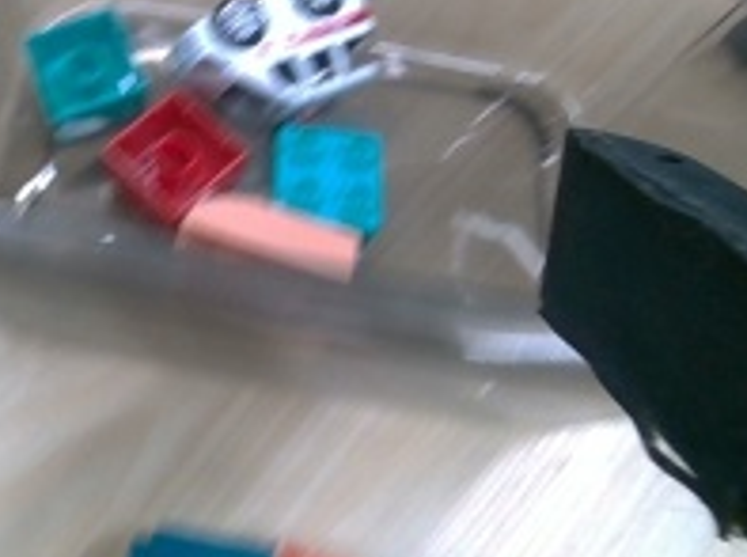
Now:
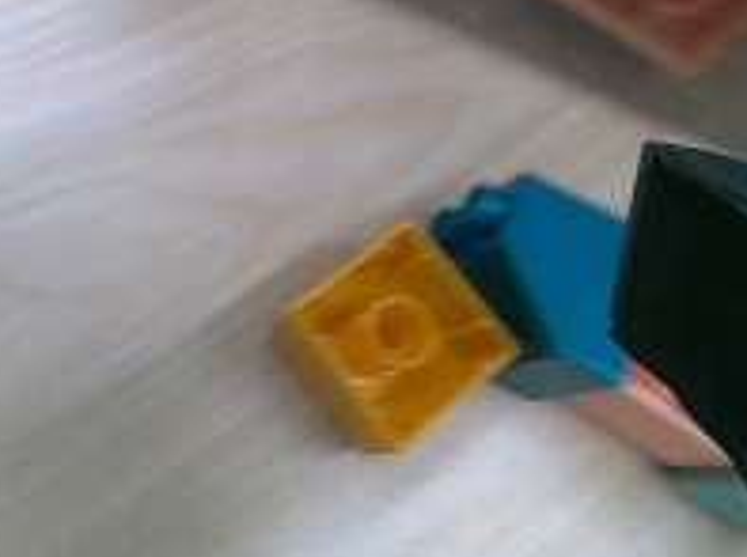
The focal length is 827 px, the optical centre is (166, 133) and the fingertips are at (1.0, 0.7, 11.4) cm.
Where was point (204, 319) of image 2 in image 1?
out of view
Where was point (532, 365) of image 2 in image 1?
out of view
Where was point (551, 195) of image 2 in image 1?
[182, 546]
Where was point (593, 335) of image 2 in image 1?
out of view
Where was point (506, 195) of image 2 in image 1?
[145, 551]
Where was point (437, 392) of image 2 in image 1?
out of view
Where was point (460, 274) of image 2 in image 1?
out of view
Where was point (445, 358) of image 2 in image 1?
out of view
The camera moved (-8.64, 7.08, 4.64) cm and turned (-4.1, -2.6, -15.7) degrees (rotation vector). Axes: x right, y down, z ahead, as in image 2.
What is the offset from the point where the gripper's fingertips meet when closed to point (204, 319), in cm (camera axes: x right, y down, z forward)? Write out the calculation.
Match in image 1: out of view, so can't triangulate
Depth by eye ≈ 17.3 cm
Right of the camera = (x − centre x) × depth ÷ focal length = (204 − 166) × 17.3 ÷ 827 = 0.8 cm
Down from the camera = (y − centre y) × depth ÷ focal length = (319 − 133) × 17.3 ÷ 827 = 3.9 cm
From the fingertips = (right, down, depth) − fingertips = (0.8, 3.9, 17.3) − (1.0, 0.7, 11.4) = (-0.2, 3.2, 5.9) cm
Between the fingers? no
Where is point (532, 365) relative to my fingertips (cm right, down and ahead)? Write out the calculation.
Match in image 1: out of view, so can't triangulate
Depth by eye ≈ 15.4 cm
Right of the camera = (x − centre x) × depth ÷ focal length = (532 − 166) × 15.4 ÷ 827 = 6.8 cm
Down from the camera = (y − centre y) × depth ÷ focal length = (365 − 133) × 15.4 ÷ 827 = 4.3 cm
From the fingertips = (right, down, depth) − fingertips = (6.8, 4.3, 15.4) − (1.0, 0.7, 11.4) = (5.8, 3.6, 4.0) cm
Between the fingers? no
